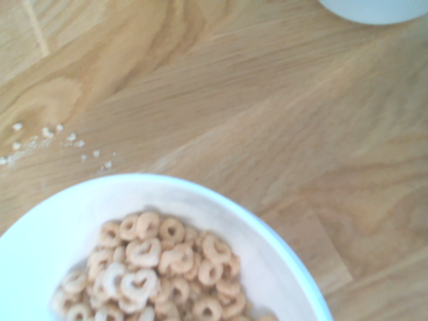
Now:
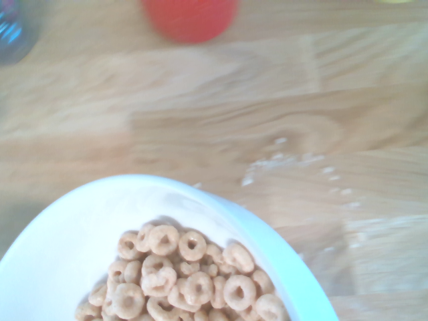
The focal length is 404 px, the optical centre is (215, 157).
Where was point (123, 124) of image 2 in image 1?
out of view
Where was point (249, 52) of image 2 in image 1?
out of view
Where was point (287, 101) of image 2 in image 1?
[18, 80]
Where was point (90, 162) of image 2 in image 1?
out of view
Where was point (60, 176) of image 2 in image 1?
out of view
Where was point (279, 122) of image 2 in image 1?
[14, 106]
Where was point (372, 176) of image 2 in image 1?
[123, 124]
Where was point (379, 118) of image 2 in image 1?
[115, 53]
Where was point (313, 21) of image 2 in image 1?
out of view
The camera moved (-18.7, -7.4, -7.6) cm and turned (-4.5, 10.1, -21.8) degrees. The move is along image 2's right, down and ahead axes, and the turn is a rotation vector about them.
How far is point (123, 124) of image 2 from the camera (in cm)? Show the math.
Same point in image 1: out of view, so can't triangulate
Estimated depth ≈ 30.0 cm
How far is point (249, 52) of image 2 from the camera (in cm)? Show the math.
Same point in image 1: out of view, so can't triangulate
Estimated depth ≈ 31.0 cm
